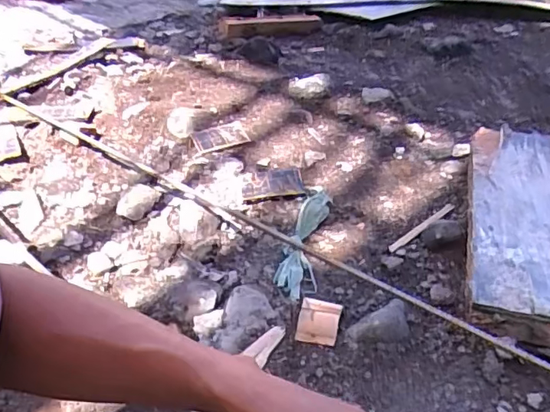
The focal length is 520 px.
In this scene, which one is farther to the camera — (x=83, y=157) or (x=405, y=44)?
(x=405, y=44)

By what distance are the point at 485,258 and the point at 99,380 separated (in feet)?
1.788

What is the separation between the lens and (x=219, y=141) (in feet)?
3.414

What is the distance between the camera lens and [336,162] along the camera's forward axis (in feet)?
3.365

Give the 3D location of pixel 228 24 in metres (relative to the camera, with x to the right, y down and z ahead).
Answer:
(-0.127, -0.498, 1.437)

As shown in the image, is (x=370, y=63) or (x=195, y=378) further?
(x=370, y=63)

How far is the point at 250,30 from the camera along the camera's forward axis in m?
1.442

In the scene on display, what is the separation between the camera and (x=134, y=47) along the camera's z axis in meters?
1.440

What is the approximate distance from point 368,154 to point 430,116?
0.686 feet

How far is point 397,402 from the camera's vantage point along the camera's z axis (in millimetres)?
628

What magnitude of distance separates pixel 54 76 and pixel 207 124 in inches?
18.19

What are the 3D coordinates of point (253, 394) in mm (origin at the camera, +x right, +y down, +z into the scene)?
(-14, 129, 357)

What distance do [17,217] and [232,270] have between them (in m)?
0.418

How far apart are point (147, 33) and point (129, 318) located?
1315 mm

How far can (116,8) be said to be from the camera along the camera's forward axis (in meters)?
1.701

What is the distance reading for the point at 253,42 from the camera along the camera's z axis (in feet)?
4.506

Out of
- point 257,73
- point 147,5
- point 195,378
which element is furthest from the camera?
point 147,5

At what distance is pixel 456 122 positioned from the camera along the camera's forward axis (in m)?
1.132

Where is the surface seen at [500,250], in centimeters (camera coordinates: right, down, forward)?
(31.6, 6.3, 73.4)

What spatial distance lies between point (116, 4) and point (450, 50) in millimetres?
1063

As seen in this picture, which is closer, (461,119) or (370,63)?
(461,119)

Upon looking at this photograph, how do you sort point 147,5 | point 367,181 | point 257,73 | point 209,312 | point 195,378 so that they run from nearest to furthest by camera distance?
1. point 195,378
2. point 209,312
3. point 367,181
4. point 257,73
5. point 147,5

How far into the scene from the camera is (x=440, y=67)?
4.277 feet
